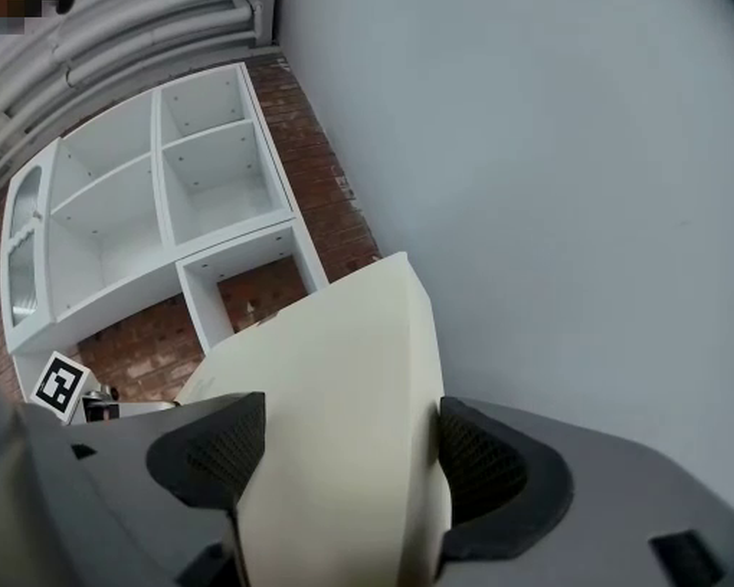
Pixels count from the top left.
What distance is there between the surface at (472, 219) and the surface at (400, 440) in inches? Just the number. 19.4
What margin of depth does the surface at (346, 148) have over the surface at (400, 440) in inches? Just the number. 27.8
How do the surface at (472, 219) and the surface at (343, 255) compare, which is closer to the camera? surface at (472, 219)
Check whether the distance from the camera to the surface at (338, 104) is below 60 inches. yep
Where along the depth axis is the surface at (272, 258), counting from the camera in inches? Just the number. 24.2
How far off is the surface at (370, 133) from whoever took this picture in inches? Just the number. 23.9
